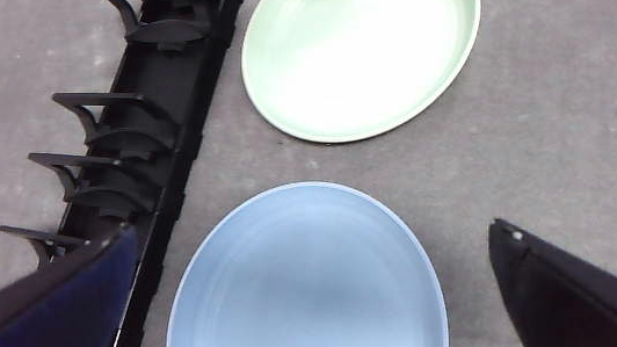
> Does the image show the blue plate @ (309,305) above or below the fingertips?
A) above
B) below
B)
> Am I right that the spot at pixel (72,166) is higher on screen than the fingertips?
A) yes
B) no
A)
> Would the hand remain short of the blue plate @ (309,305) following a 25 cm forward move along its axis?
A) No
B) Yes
A)
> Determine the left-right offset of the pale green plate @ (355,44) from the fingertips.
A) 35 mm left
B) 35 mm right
B)
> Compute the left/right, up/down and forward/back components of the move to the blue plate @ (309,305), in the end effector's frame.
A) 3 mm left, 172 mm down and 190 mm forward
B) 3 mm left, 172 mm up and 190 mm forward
A)
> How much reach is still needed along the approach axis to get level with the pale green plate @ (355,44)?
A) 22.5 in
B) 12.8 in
B)
